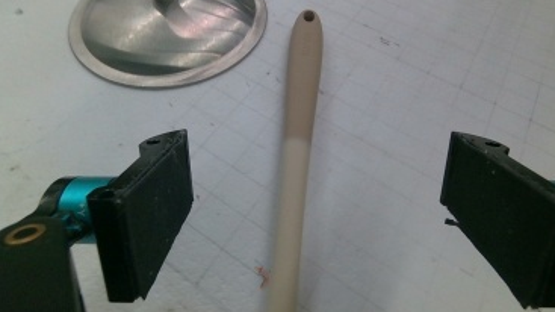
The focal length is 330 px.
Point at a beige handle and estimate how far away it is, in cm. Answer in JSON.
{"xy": [304, 46], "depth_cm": 23.0}
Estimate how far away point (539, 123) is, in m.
0.216
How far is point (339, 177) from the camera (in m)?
0.187
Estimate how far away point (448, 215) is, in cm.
17.7
